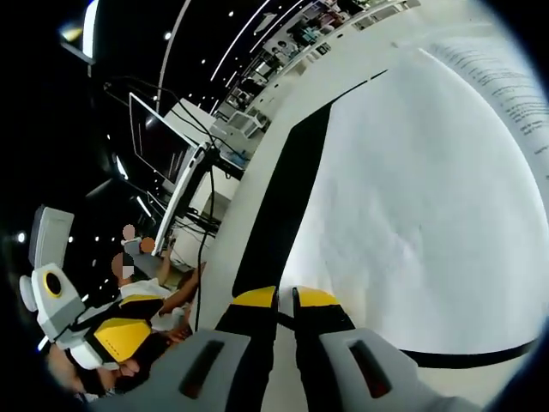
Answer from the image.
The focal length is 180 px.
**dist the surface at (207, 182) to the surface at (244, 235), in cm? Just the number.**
182.0

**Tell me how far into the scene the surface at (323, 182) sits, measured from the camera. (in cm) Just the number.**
17.0

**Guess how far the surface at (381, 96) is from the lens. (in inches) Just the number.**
6.0

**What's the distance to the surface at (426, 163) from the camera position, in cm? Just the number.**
8.4

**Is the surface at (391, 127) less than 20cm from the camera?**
yes

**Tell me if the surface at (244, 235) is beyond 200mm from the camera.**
yes

